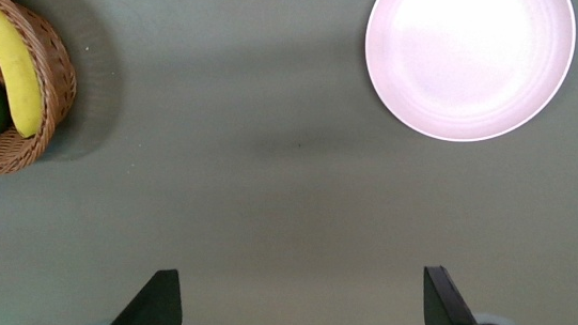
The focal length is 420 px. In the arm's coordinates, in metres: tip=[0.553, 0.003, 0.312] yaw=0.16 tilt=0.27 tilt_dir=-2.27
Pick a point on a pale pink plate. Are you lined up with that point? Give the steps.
Pale pink plate: pixel (469, 40)
Where the gripper would land: (374, 98)
Gap right in the image ≈ 0.096 m
Gap up in the image ≈ 0.066 m
Image right, in the arm's axes = (cos(yaw), sin(yaw)) = (cos(0.16), sin(0.16)) = (0.987, 0.159)
Image up, in the arm's axes = (-sin(yaw), cos(yaw)) = (-0.159, 0.987)
Move = gap right * image right + gap up * image up = 0.096 * (0.987, 0.159) + 0.066 * (-0.159, 0.987) = (0.084, 0.080) m
Target = tip + move = (0.553, 0.003) + (0.084, 0.080) = (0.637, 0.083) m
Distance to move = sqrt(0.084^2 + 0.080^2) = 0.116 m
Lined up (within 0.02 m)? 0.116 >= 0.02, so no
